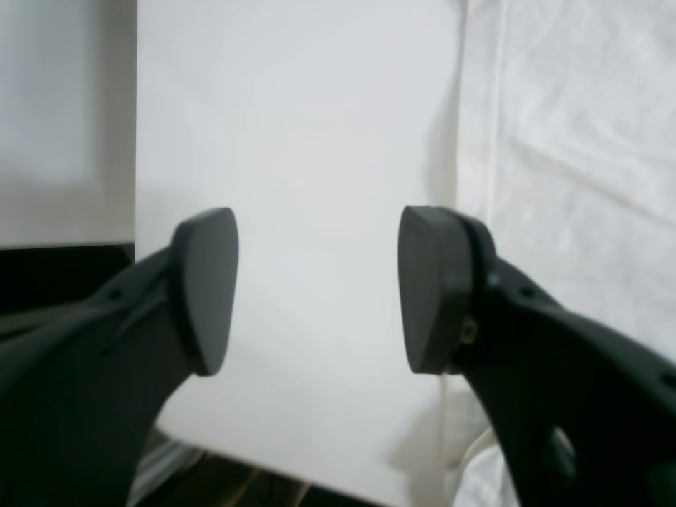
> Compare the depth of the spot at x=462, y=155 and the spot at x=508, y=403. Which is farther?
The spot at x=462, y=155
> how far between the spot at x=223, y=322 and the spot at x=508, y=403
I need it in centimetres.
7.1 cm
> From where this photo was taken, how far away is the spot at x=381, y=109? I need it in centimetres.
25.2 cm
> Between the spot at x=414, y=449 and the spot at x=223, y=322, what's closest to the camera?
The spot at x=223, y=322
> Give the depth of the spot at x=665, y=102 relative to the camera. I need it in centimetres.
19.7 cm
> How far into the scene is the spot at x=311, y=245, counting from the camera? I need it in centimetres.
27.4 cm
